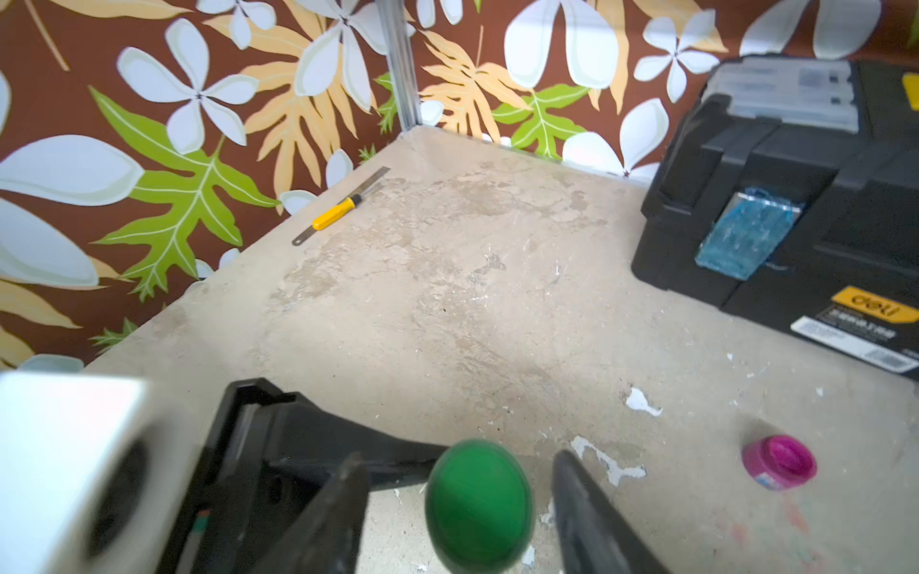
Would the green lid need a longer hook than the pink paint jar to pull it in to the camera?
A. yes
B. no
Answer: B
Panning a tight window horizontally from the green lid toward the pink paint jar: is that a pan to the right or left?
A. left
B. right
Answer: B
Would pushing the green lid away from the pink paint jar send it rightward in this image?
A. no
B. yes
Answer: A
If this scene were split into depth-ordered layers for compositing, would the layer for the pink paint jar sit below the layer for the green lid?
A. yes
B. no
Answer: A
